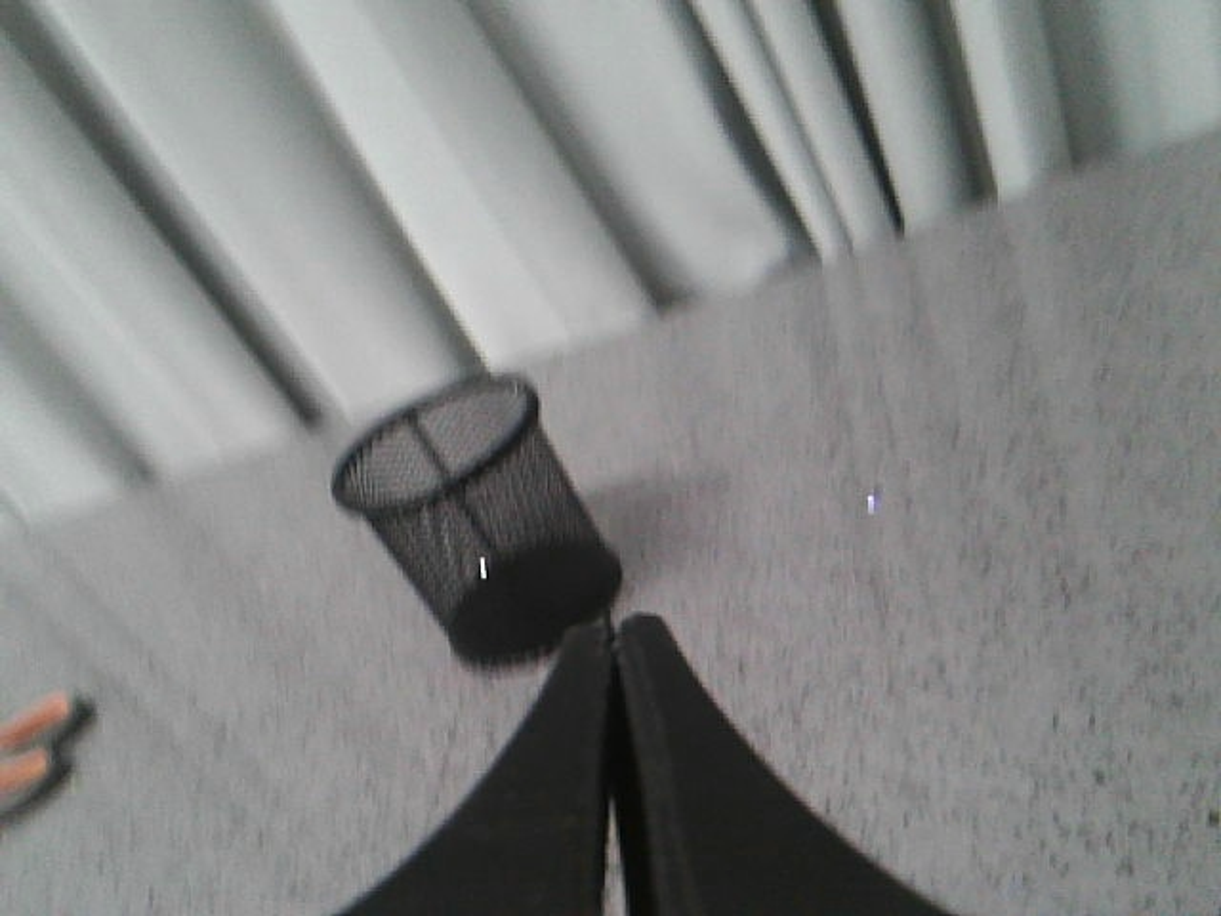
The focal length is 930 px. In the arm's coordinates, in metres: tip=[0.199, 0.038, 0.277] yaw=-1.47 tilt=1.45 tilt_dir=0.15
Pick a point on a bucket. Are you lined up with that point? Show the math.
Bucket: pixel (479, 518)
Where the gripper would land if it went straight down: below the picture
Gap right in the picture ≈ -0.087 m
Gap up in the picture ≈ 0.200 m
Picture right, in the arm's axes = (cos(yaw), sin(yaw)) = (cos(-1.47), sin(-1.47)) = (0.101, -0.995)
Picture up, in the arm's axes = (-sin(yaw), cos(yaw)) = (0.995, 0.101)
Move = gap right × picture right + gap up × picture up = -0.087 × (0.101, -0.995) + 0.200 × (0.995, 0.101) = (0.190, 0.107) m
Target = tip + move = (0.199, 0.038) + (0.190, 0.107) = (0.389, 0.145) m
Length of the move = √(0.190² + 0.107²) = 0.218 m
Lined up (within 0.02 m)? 0.218 ≥ 0.02, so no
